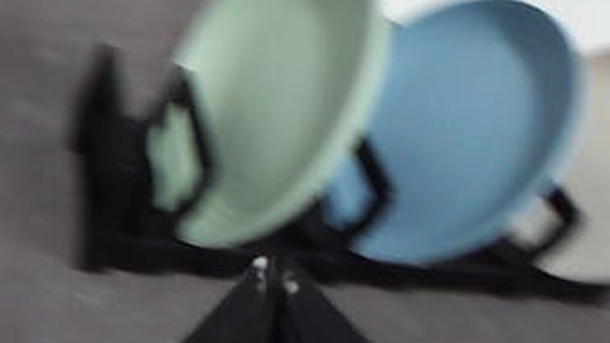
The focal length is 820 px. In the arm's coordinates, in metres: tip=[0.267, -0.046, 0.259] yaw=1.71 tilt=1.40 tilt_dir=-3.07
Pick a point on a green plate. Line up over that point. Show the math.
Green plate: at (284, 55)
Spot straight below the gripper: below the picture
Gap right in the picture ≈ 0.056 m
Gap up in the picture ≈ 0.364 m
Picture right, in the arm's axes = (cos(yaw), sin(yaw)) = (cos(1.71), sin(1.71)) = (-0.139, 0.990)
Picture up, in the arm's axes = (-sin(yaw), cos(yaw)) = (-0.990, -0.139)
Move = gap right · picture right + gap up · picture up = 0.056 · (-0.139, 0.990) + 0.364 · (-0.990, -0.139) = (-0.368, 0.005) m
New position = tip + move = (0.267, -0.046) + (-0.368, 0.005) = (-0.101, -0.041) m
Distance to move = √((-0.368)² + 0.005²) = 0.368 m
Lined up before moving (within 0.02 m)? 0.368 ≥ 0.02, so no
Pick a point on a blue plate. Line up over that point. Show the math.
Blue plate: at (476, 111)
Spot straight below the gripper: below the picture
Gap right in the picture ≈ 0.194 m
Gap up in the picture ≈ 0.374 m
Picture right, in the arm's axes = (cos(yaw), sin(yaw)) = (cos(1.71), sin(1.71)) = (-0.139, 0.990)
Picture up, in the arm's axes = (-sin(yaw), cos(yaw)) = (-0.990, -0.139)
Move = gap right · picture right + gap up · picture up = 0.194 · (-0.139, 0.990) + 0.374 · (-0.990, -0.139) = (-0.397, 0.140) m
New position = tip + move = (0.267, -0.046) + (-0.397, 0.140) = (-0.130, 0.094) m
Distance to move = √((-0.397)² + 0.140²) = 0.421 m
Lined up before moving (within 0.02 m)? 0.421 ≥ 0.02, so no
